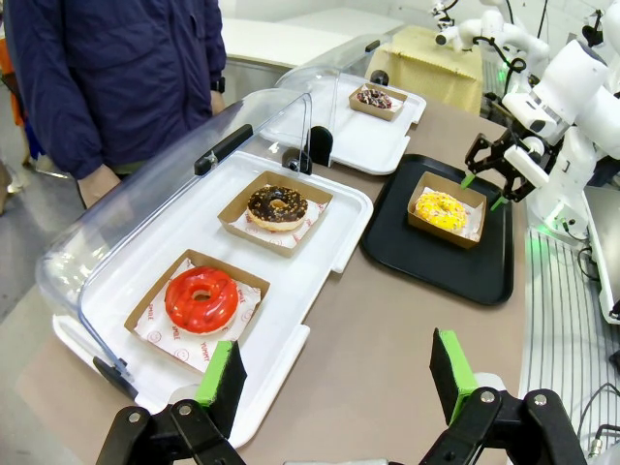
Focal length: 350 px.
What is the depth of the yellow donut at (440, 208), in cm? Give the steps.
True size: about 9.8 cm
Opposite edges: (418, 198), (466, 222)
Size in the image = sqrt((466 - 418)^2 + (222 - 198)^2) = 54 px
Depth = focal length * true size / size in the image = 350 * 9.8 / 54 = 63.5 cm
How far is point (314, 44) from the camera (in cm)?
110.7
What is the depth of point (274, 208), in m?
0.53
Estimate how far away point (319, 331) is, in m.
0.44
